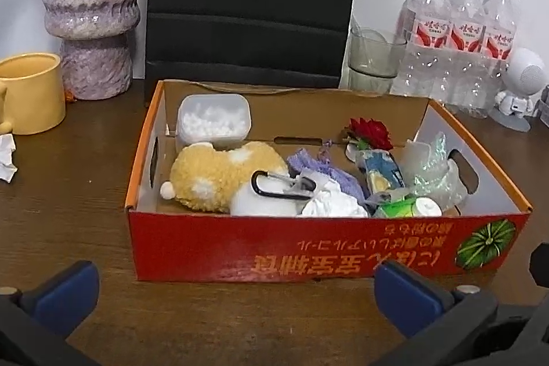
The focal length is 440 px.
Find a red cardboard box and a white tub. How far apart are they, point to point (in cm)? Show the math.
Red cardboard box: pixel (298, 254), depth: about 30.6 cm
White tub: pixel (214, 118), depth: about 40.0 cm
Offset across the image: about 12.4 cm
Depth offset = 40.0 - 30.6 = 9.4 cm
Distance = sqrt(offset across the image^2 + depth offset^2) = sqrt(12.4^2 + 9.4^2) = 15.6 cm
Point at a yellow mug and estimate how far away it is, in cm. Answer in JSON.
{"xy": [25, 94], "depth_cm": 46.4}
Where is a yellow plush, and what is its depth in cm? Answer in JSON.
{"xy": [217, 169], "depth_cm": 36.9}
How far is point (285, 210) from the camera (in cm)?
33.6
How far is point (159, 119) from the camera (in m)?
0.427
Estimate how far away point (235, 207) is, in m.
0.341
